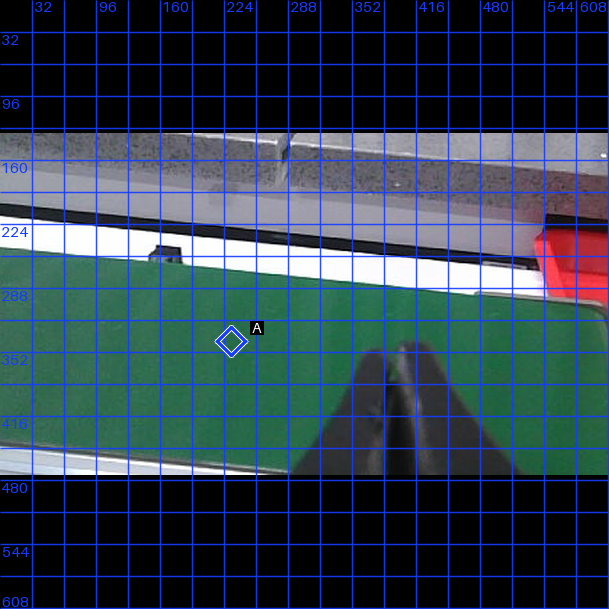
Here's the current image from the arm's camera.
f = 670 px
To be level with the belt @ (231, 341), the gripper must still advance 0.190 m.
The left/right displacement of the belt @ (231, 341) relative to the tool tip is 0.082 m to the left.
